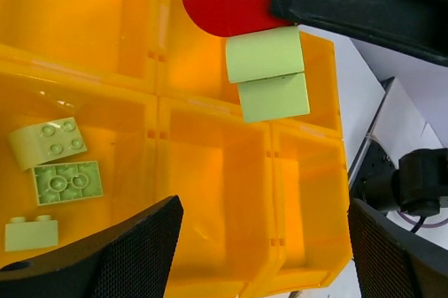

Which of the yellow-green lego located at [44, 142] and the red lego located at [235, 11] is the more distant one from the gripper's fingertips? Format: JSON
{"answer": "yellow-green lego"}
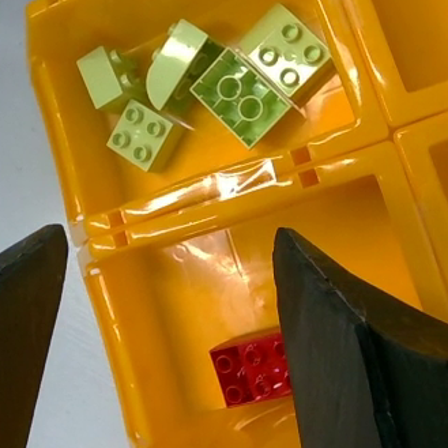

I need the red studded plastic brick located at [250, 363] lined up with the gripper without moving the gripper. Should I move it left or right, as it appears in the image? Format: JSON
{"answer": "left"}
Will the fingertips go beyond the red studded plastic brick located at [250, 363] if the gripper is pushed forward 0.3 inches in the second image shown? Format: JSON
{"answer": false}
